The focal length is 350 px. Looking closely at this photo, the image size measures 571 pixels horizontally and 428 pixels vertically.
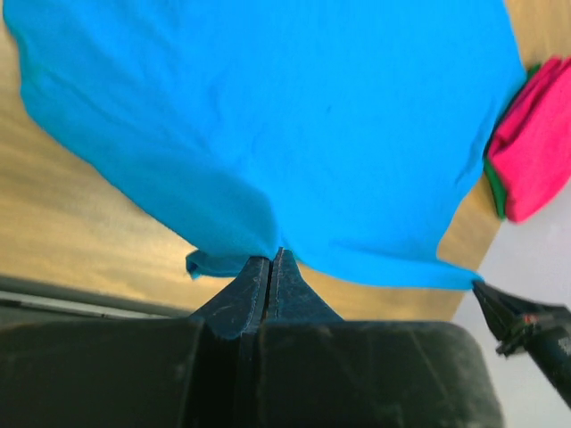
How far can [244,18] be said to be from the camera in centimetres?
27.3

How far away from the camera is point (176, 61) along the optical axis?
253 millimetres

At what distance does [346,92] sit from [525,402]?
0.701 meters

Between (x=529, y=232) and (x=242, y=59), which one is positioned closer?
(x=242, y=59)

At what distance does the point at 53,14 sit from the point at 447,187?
540 mm

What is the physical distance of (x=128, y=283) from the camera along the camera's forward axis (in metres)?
0.290

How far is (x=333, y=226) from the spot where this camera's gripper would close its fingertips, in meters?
0.279

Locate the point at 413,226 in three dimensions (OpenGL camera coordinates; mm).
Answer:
(193, -11, -536)

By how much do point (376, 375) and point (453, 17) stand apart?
0.519 metres

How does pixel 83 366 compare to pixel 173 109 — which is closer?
pixel 83 366

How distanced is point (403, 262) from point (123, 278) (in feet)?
1.271

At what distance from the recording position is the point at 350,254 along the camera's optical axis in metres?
0.455

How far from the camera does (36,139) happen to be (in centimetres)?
21.9

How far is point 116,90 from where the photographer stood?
0.236 metres

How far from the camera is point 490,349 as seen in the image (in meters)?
0.731

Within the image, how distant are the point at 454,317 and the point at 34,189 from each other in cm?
81.8

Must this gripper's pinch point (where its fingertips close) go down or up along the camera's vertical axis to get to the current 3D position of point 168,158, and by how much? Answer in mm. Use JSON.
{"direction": "up", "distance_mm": 62}

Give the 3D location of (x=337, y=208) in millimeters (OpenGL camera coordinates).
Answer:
(59, 13, -415)

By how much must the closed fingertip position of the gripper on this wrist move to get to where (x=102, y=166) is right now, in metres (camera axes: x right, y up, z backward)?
(-0.122, 0.053, -0.089)

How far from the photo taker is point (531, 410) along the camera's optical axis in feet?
2.169

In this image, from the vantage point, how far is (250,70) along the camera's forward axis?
290 mm

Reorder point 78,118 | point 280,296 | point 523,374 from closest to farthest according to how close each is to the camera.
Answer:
point 280,296 → point 78,118 → point 523,374

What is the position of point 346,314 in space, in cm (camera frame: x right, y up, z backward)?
(8.5, -13.8, -50.6)

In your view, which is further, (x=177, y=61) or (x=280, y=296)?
(x=177, y=61)

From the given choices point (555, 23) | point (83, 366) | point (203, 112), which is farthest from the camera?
point (555, 23)

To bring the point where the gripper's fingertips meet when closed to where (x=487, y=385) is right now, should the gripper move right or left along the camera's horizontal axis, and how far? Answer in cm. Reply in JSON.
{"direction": "right", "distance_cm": 2.4}

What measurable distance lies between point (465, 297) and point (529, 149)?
362mm
